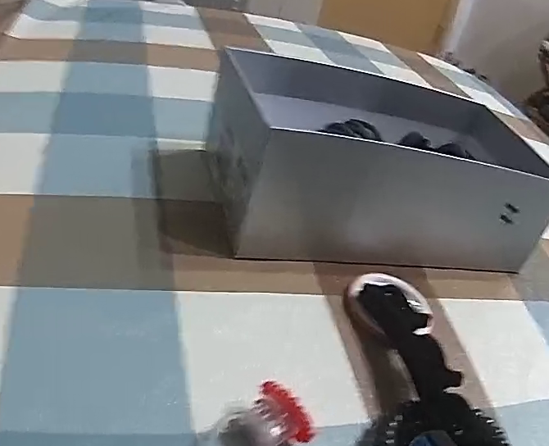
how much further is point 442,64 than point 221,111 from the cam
Approximately 43.5 centimeters
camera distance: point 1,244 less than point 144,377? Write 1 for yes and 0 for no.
0
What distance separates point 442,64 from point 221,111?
Approximately 54.5 centimeters
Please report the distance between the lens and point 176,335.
Approximately 17.7 centimeters
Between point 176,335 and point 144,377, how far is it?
Approximately 2.3 centimeters
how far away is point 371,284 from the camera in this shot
Approximately 21.0 centimeters
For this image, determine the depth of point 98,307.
Approximately 17.7 centimeters
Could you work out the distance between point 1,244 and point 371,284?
Approximately 15.7 centimeters
